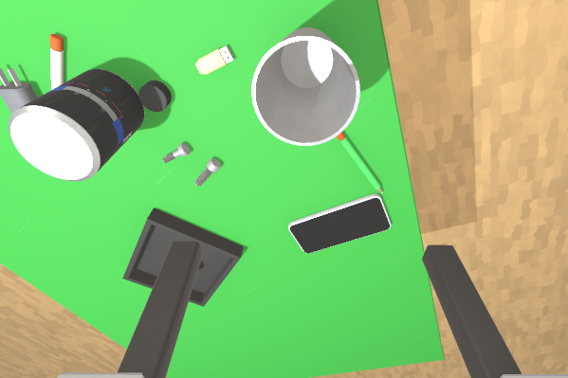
the bolt at pixel x=210, y=169 forward separation from fingertips along the tool axis: 256 millimetres
the cap at pixel x=155, y=96 horizontal offset from tool tip: 158 millimetres left
the pen at pixel x=359, y=161 along-axis offset from the gripper tips: 255 millimetres
the bolt at pixel x=177, y=153 lateral displacement relative to the gripper: 152 millimetres left
fingertip distance (the can at pixel x=77, y=124): 255 millimetres
